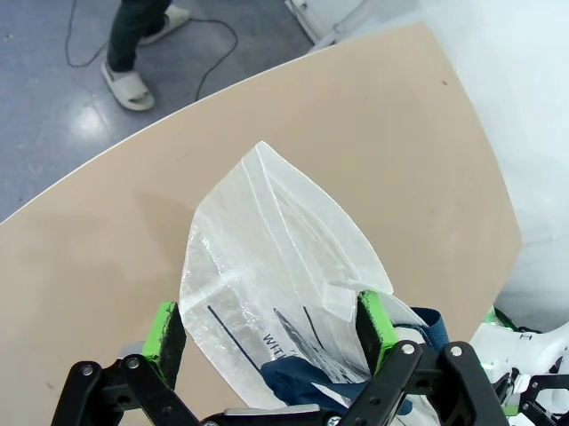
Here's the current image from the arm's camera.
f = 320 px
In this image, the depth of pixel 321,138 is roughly 405 mm.
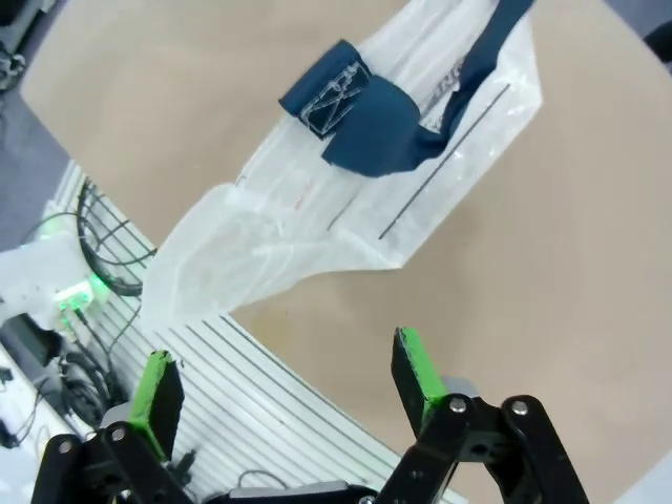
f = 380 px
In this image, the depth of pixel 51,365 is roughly 704 mm.
